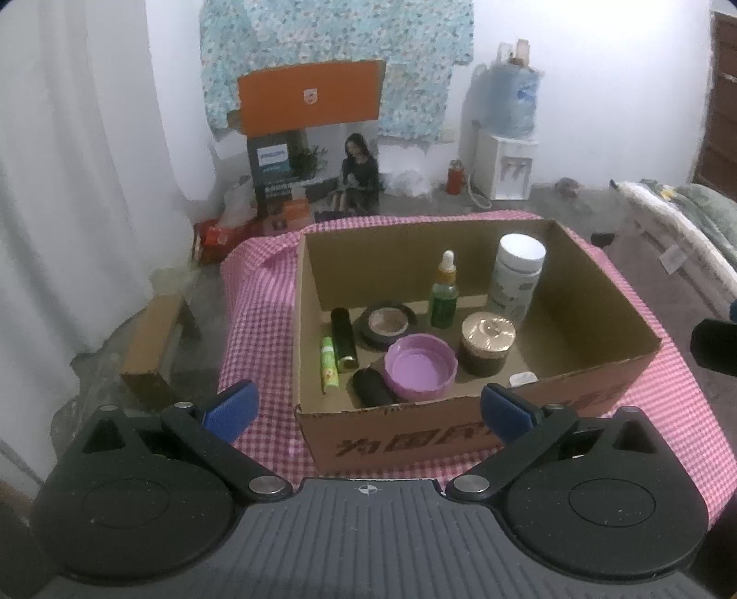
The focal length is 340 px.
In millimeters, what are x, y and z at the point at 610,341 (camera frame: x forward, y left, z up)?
(283, -236, -36)

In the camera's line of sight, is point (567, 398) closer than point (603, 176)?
Yes

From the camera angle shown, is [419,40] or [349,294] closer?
[349,294]

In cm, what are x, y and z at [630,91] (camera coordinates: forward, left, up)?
(139.2, -162.8, 134.3)

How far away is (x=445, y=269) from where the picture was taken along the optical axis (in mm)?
335

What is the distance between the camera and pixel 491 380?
0.329m

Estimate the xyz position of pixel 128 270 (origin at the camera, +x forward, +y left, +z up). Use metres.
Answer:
(1.026, 0.874, 0.125)

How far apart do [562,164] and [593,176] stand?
0.951 ft

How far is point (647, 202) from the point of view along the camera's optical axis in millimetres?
555

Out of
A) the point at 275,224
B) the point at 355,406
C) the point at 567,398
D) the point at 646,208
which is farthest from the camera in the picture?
the point at 275,224

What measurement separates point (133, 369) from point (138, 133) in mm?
837

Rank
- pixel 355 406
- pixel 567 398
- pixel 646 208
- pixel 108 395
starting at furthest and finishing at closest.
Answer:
pixel 108 395 > pixel 646 208 > pixel 355 406 > pixel 567 398

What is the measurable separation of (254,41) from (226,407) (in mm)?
1713

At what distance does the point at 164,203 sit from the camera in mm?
1117

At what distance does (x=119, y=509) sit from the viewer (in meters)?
0.043

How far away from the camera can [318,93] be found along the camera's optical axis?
873 millimetres

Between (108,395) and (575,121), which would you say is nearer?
(108,395)

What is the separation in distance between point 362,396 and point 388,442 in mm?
87

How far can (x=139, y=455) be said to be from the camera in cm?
6.1

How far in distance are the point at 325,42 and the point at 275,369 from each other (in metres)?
1.559

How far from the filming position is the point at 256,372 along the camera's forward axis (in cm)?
34.3

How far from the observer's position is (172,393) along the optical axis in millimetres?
767

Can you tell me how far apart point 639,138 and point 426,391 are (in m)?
2.500
